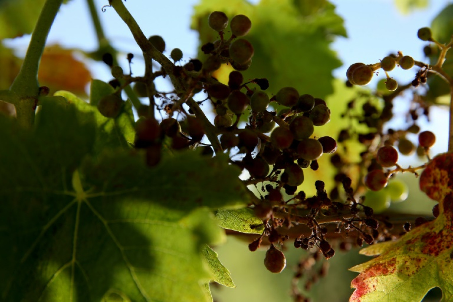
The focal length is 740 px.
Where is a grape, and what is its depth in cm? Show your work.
Location: (310, 149)
Endpoints: (297, 148), (322, 150)
Size in the image = sqrt((322 - 297)^2 + (150 - 148)^2) = 25 px
Physical size: about 1.1 cm
Depth = focal length * physical size / size in the image = 740 * 1.1 / 25 = 32.6 cm
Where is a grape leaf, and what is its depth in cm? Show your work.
Location: (106, 125)
Endpoints: (57, 91), (131, 145)
Size in the image = sqrt((131 - 57)^2 + (145 - 91)^2) = 92 px
Physical size: about 4.2 cm
Depth = focal length * physical size / size in the image = 740 * 4.2 / 92 = 33.8 cm
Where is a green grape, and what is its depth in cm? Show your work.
Location: (377, 200)
Endpoints: (365, 198), (389, 203)
Size in the image = sqrt((389 - 365)^2 + (203 - 198)^2) = 25 px
Physical size: about 1.6 cm
Depth = focal length * physical size / size in the image = 740 * 1.6 / 25 = 47.4 cm
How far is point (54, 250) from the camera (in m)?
0.308
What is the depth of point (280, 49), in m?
0.540
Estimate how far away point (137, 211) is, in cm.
29.9
